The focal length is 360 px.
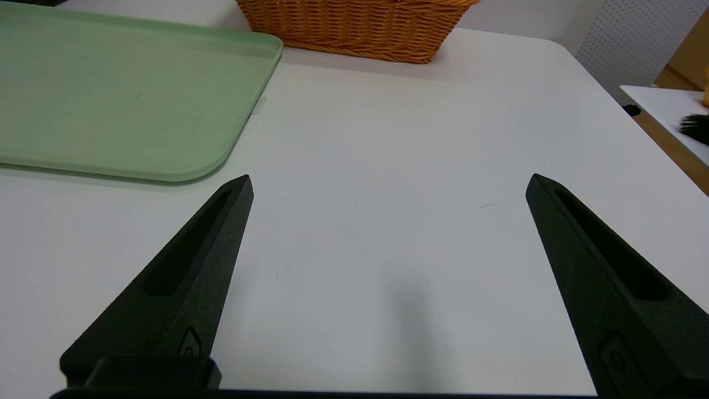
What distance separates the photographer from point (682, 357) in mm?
65

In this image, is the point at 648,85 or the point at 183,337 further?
the point at 648,85

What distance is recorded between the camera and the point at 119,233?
0.216 metres

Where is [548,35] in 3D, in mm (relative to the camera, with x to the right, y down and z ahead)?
(308, -272, 578)

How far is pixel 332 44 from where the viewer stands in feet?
1.443

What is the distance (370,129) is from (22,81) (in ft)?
1.028

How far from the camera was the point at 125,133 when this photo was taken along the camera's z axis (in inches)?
11.11

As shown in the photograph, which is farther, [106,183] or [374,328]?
[106,183]

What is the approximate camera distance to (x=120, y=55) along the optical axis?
37.7 centimetres

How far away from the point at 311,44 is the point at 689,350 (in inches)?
17.92

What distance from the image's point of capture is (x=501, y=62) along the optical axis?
490 millimetres

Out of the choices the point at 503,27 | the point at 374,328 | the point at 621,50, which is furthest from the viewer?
the point at 621,50

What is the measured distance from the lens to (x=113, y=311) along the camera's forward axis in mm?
72

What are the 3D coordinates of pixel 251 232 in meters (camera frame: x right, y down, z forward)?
(-0.066, 0.018, 0.227)

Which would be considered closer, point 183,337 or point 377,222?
point 183,337

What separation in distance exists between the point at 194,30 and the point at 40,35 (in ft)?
0.511

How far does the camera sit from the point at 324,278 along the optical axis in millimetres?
207

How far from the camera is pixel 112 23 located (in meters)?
0.430

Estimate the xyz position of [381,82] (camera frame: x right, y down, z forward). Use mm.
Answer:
(27, -136, 405)

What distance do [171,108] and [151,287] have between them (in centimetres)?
28.4

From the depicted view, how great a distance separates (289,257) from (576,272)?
0.511ft

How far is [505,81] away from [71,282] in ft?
1.531

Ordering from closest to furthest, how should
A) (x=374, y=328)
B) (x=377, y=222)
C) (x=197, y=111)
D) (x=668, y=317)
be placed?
(x=668, y=317)
(x=374, y=328)
(x=377, y=222)
(x=197, y=111)
